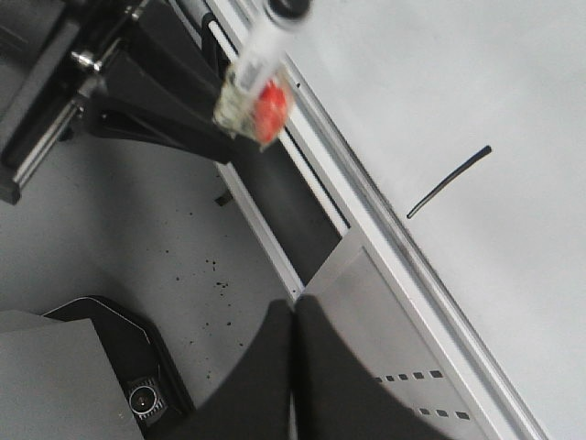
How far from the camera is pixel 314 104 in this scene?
365 mm

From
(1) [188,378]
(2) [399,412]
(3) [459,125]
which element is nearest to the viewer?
(2) [399,412]

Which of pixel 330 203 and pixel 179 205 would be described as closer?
pixel 330 203

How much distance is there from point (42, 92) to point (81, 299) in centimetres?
88.6

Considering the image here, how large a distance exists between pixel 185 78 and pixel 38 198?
43.94 inches

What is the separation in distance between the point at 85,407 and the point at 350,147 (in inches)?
23.83

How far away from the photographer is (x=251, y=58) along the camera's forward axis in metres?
0.166

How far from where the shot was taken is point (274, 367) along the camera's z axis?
7.9 centimetres

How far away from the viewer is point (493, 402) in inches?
13.30

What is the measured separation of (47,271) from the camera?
3.536 ft

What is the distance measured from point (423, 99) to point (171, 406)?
86.6 centimetres

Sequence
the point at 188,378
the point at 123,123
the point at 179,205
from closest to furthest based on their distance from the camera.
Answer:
the point at 123,123 < the point at 188,378 < the point at 179,205

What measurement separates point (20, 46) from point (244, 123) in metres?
0.093

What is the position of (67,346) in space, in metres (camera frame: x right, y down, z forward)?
(-0.372, 0.221, 0.734)

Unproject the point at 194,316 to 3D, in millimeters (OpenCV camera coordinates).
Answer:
(-249, 259, 1095)

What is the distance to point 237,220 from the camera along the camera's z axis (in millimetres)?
1213

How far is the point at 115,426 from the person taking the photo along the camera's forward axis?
2.387 feet

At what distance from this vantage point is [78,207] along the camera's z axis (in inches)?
45.61

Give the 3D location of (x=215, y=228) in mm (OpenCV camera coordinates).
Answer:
(-216, 49, 1196)

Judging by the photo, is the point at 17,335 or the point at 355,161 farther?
the point at 17,335

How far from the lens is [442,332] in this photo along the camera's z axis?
0.353 metres

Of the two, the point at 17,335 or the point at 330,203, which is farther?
the point at 17,335

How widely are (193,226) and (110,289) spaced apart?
250mm
